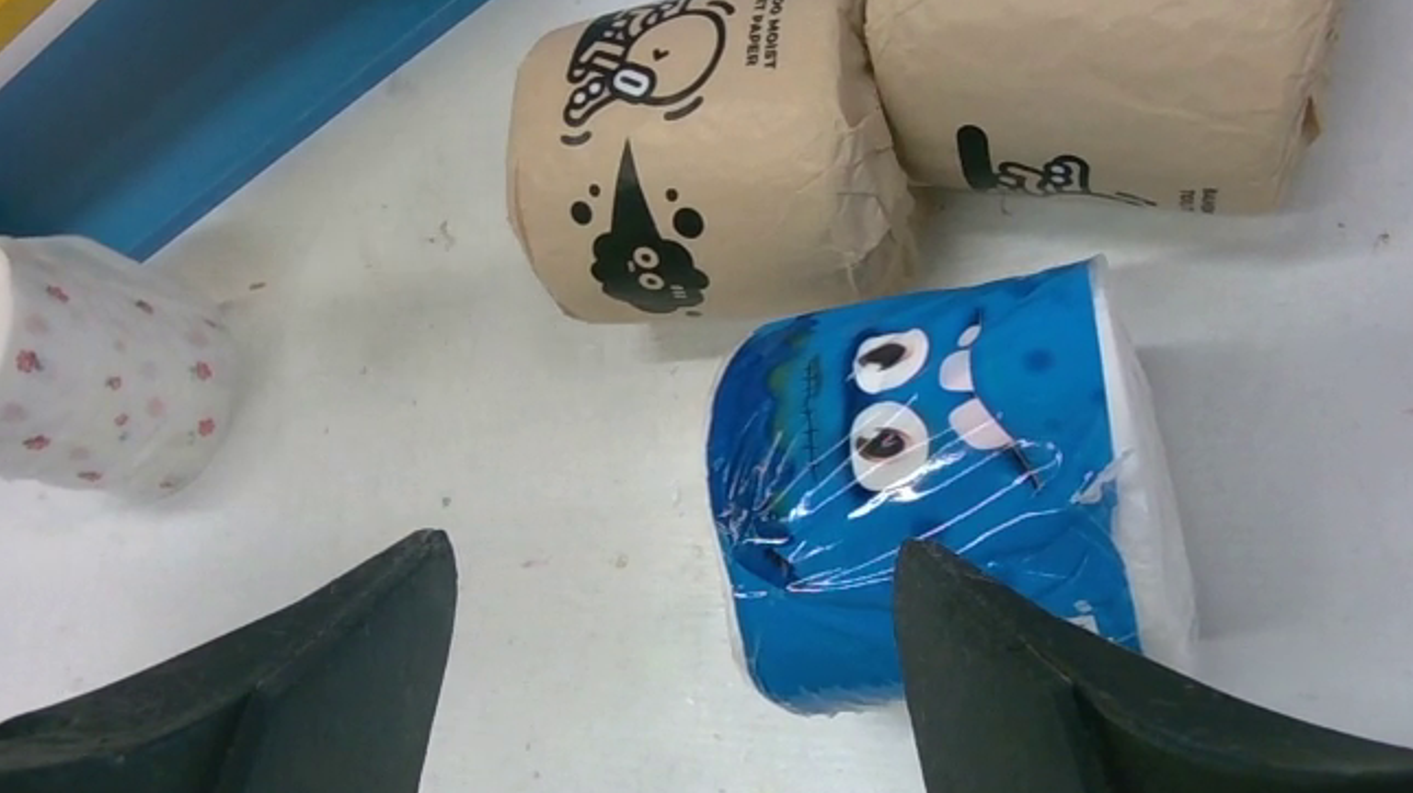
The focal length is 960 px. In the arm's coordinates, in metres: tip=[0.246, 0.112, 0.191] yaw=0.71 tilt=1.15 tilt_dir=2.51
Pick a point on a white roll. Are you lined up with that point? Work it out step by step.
White roll: pixel (49, 371)
Where the gripper would land if lowered straight down: (839, 584)
Error right in the picture ≈ -0.356 m
Error up in the picture ≈ 0.101 m
Picture right, in the arm's axes = (cos(yaw), sin(yaw)) = (cos(0.71), sin(0.71)) = (0.758, 0.652)
Picture up, in the arm's axes = (-sin(yaw), cos(yaw)) = (-0.652, 0.758)
Move = error right × picture right + error up × picture up = -0.356 × (0.758, 0.652) + 0.101 × (-0.652, 0.758) = (-0.336, -0.156) m
Target = tip + move = (0.246, 0.112) + (-0.336, -0.156) = (-0.090, -0.044) m
Length of the move = √((-0.336)² + (-0.156)²) = 0.370 m
Lined up (within 0.02 m)? 0.370 ≥ 0.02, so no
